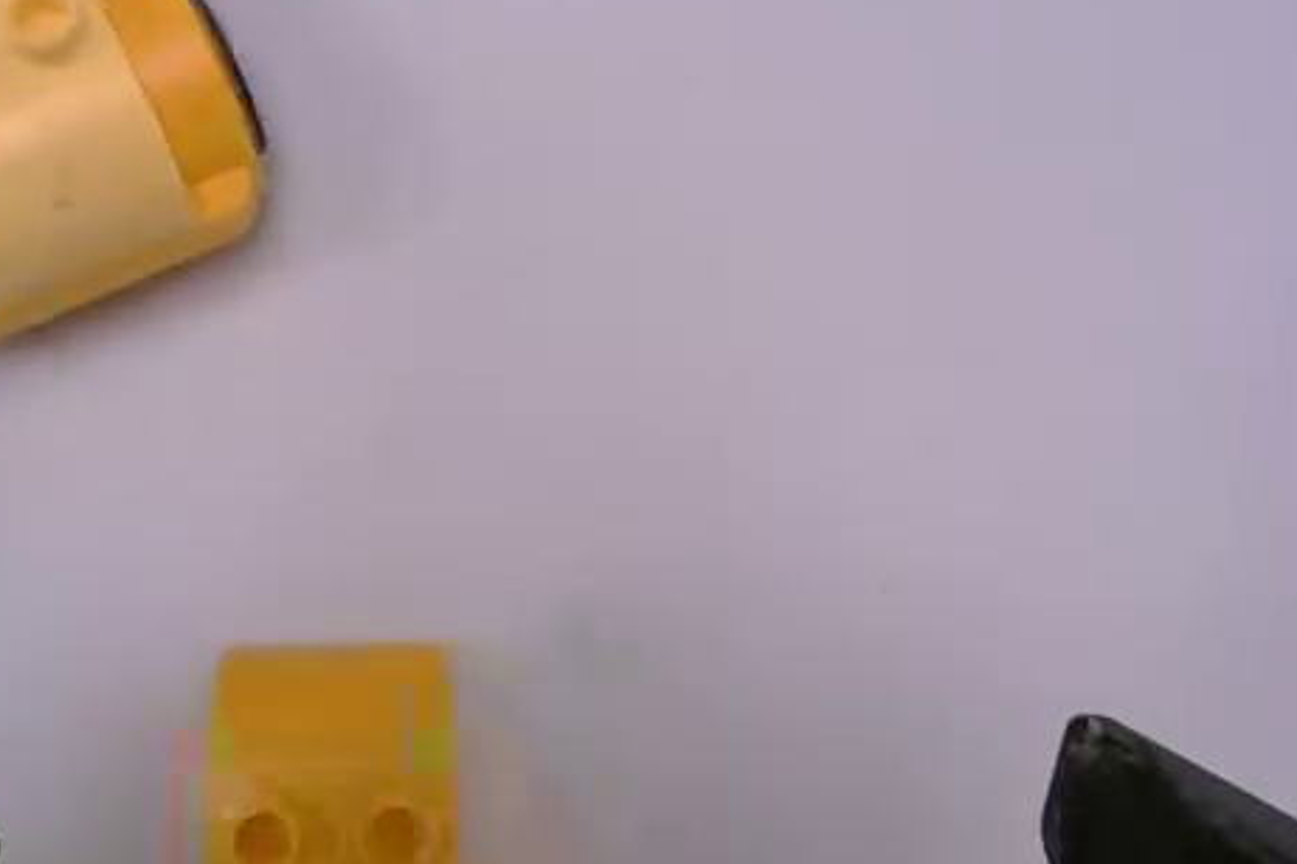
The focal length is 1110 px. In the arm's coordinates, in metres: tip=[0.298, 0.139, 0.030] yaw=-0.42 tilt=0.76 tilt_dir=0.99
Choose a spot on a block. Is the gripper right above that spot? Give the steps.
Block: at (327, 837)
Where the gripper would land: (463, 764)
Error right in the picture ≈ -0.017 m
Error up in the picture ≈ -0.008 m
Picture right, in the arm's axes = (cos(yaw), sin(yaw)) = (cos(-0.42), sin(-0.42)) = (0.913, -0.408)
Picture up, in the arm's axes = (-sin(yaw), cos(yaw)) = (0.408, 0.913)
Move = error right * picture right + error up * picture up = -0.017 * (0.913, -0.408) + (-0.008) * (0.408, 0.913) = (-0.019, 0.000) m
New position = tip + move = (0.298, 0.139) + (-0.019, 0.000) = (0.279, 0.139) m
Distance to move = sqrt((-0.019)^2 + 0.000^2) = 0.019 m
Lined up (within 0.02 m)? 0.019 < 0.02, so yes
